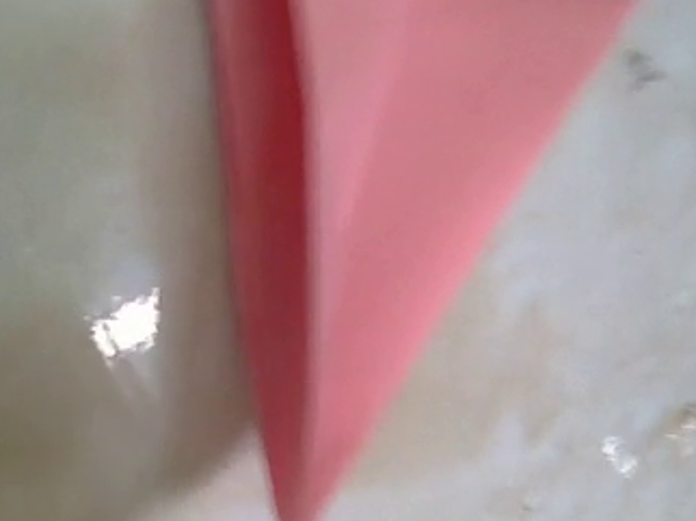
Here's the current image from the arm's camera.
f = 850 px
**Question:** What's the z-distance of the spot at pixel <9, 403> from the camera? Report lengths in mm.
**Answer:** approx. 84 mm

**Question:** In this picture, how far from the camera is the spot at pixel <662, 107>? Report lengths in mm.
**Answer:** approx. 156 mm

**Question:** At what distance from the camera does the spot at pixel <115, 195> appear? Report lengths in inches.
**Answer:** approx. 3.4 in

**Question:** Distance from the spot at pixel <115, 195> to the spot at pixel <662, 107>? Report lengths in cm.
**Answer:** approx. 10.7 cm

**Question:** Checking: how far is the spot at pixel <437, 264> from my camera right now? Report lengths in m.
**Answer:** approx. 0.121 m

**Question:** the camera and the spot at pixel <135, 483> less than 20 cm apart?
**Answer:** yep

